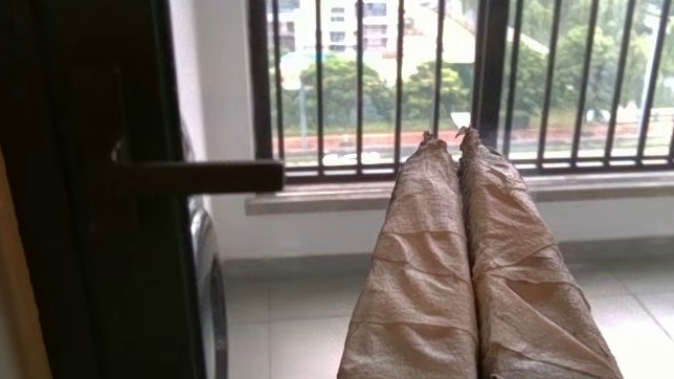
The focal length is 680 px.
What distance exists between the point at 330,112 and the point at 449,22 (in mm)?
442

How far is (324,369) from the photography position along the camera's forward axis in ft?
5.873

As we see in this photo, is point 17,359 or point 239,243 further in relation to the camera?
point 239,243

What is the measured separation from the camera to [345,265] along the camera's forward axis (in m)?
2.147

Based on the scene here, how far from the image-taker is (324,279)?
7.007 ft

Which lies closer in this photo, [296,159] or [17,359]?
[17,359]

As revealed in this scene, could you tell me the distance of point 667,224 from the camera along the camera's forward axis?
2275mm

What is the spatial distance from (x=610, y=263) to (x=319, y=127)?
1080 mm

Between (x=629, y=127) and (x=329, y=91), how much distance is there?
103.5 cm

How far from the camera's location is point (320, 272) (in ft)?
7.011

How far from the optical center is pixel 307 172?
214.6cm

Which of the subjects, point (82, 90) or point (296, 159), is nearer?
point (82, 90)

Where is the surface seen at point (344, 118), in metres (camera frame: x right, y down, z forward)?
(0.030, -0.215, 2.089)

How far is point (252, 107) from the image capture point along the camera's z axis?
196.5 centimetres

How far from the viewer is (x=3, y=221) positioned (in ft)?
1.148

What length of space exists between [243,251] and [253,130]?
0.362 metres

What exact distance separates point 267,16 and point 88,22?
1.626 metres

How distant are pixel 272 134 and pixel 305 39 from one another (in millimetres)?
300

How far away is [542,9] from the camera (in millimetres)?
2005

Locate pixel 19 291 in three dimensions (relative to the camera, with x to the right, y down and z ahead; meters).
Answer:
(-0.163, 0.053, 0.366)

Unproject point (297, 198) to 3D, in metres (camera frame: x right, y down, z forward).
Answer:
(-0.111, 0.026, 2.063)
